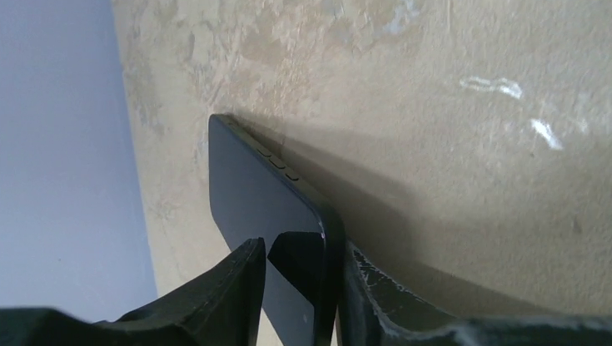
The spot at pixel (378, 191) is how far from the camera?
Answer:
5.1 inches.
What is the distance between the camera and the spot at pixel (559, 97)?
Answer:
3.2 inches.
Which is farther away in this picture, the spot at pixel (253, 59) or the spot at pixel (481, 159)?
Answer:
The spot at pixel (253, 59).
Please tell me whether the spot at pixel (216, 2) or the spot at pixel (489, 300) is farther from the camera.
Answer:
The spot at pixel (216, 2).
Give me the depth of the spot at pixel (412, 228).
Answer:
4.7 inches.
